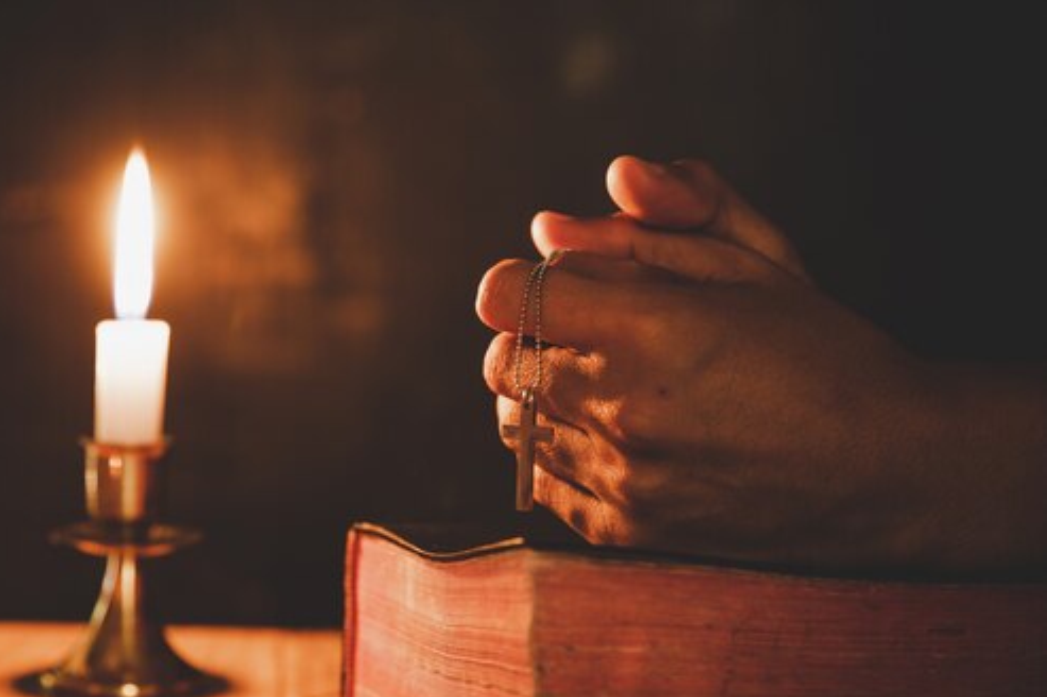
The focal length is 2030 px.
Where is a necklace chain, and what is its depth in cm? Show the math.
Location: (538, 343)
Opposite edges: (523, 398), (540, 262)
Apparent span = √((540 - 523)² + (398 - 262)²) = 137 px
Physical span ≈ 3.5 cm
Distance = focal length × physical span / apparent span = 2030 × 3.5 / 137 = 51.9 cm
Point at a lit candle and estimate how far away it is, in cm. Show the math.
Location: (132, 328)
Opposite edges: (128, 443), (136, 149)
Apparent span = √((136 - 128)² + (443 - 149)²) = 294 px
Physical span ≈ 8.8 cm
Distance = focal length × physical span / apparent span = 2030 × 8.8 / 294 = 60.8 cm
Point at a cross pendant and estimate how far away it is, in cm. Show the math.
Location: (527, 449)
Opposite edges: (523, 508), (529, 392)
Apparent span = √((529 - 523)² + (508 - 392)²) = 116 px
Physical span ≈ 3.1 cm
Distance = focal length × physical span / apparent span = 2030 × 3.1 / 116 = 54.2 cm
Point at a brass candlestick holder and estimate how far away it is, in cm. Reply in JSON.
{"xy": [119, 604], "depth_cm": 61.5}
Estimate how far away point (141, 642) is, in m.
0.612
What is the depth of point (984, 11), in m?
0.739
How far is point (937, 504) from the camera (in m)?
0.513
